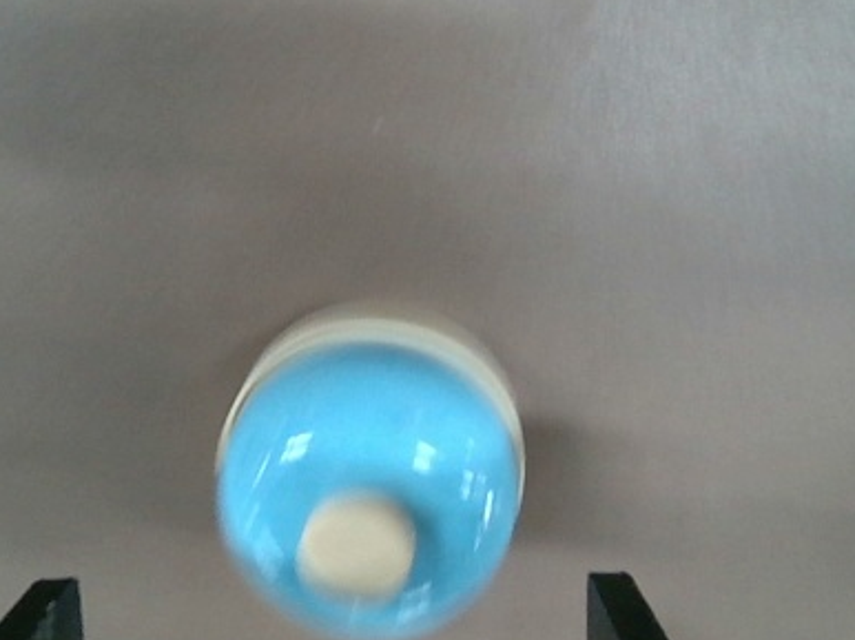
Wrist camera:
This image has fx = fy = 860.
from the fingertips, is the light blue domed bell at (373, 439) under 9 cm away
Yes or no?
Yes.
